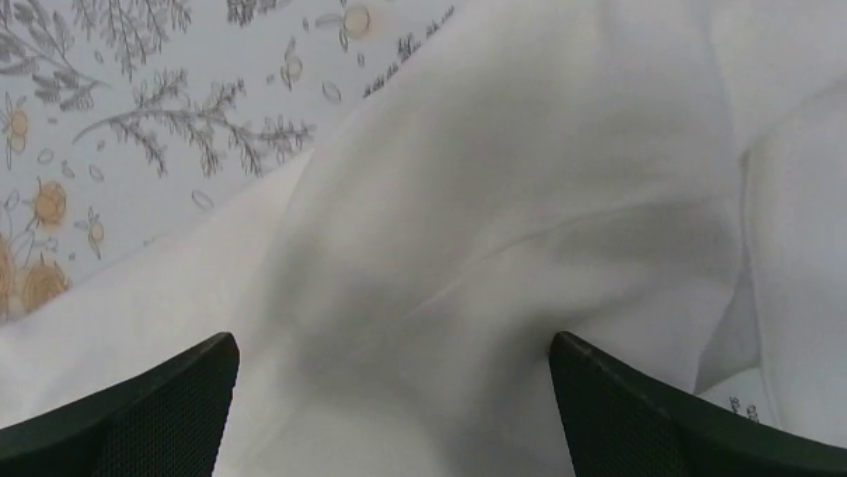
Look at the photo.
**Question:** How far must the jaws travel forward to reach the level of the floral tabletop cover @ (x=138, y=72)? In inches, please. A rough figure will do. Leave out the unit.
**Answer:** 4

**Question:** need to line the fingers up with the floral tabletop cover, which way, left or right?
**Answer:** left

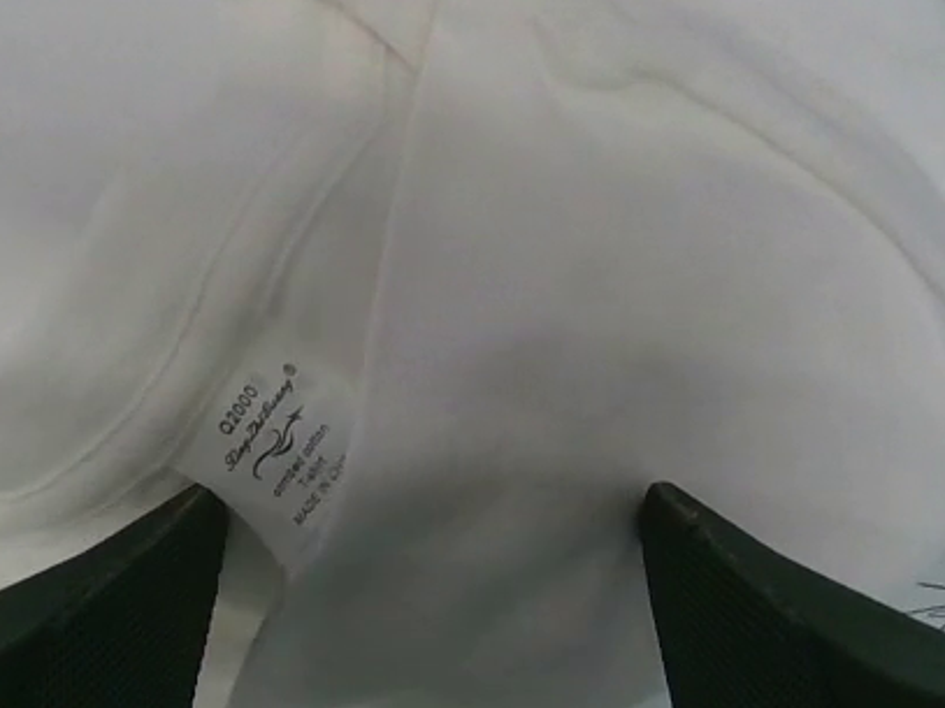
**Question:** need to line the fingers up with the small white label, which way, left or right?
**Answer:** left

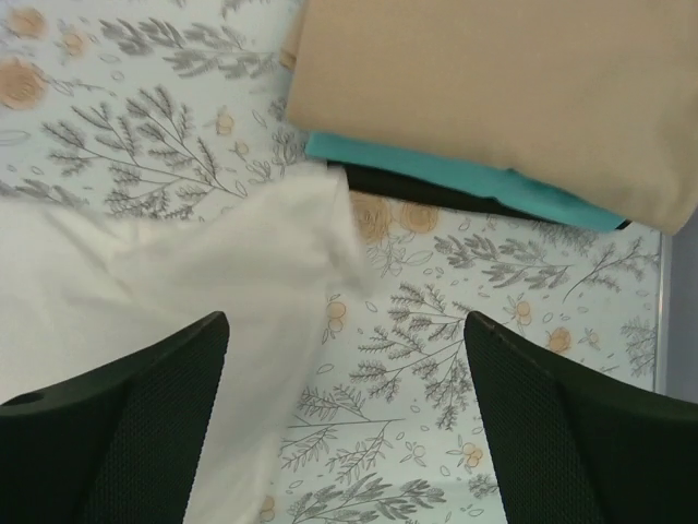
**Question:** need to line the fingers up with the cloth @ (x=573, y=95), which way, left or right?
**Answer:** right

